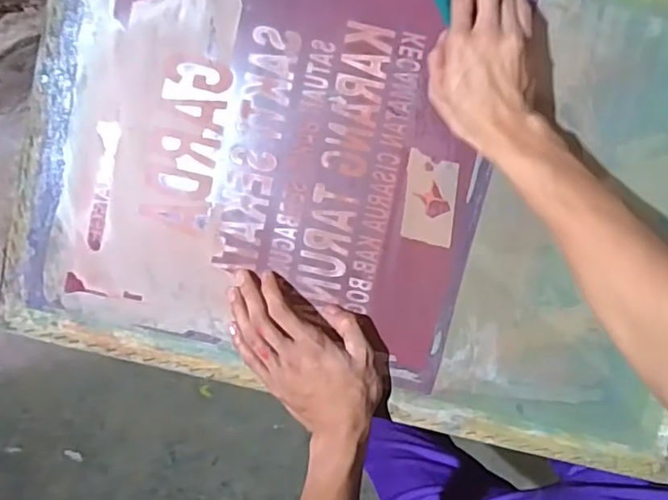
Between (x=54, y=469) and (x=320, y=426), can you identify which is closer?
(x=320, y=426)

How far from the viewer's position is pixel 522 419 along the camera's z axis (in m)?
0.51

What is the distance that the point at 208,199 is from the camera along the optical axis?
54.4 centimetres

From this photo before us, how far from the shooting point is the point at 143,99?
0.54 meters

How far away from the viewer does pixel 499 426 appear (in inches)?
20.33

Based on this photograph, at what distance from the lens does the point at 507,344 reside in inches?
20.06

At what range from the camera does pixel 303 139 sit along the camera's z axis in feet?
1.71

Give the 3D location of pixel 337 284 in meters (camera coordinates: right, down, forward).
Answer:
(0.007, 0.032, 0.533)

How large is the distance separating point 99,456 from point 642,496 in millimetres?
1404

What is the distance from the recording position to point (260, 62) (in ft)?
1.72

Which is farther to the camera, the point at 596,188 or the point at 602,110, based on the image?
the point at 602,110

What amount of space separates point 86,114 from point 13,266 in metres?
0.16

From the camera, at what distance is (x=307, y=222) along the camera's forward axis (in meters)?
0.53

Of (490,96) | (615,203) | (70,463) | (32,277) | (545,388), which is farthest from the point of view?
(70,463)

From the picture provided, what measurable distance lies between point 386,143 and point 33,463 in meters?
1.50

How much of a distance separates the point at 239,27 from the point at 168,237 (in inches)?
7.89

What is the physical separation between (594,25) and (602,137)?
3.89 inches

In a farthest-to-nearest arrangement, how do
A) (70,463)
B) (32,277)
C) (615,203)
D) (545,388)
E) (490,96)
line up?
(70,463), (32,277), (545,388), (490,96), (615,203)

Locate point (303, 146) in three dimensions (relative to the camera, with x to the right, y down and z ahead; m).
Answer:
(-0.023, -0.094, 0.523)

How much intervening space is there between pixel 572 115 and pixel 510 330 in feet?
0.67

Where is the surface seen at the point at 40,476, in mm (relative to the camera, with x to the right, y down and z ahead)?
(-736, 583, 1601)

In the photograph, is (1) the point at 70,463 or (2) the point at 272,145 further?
(1) the point at 70,463

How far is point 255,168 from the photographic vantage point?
534mm
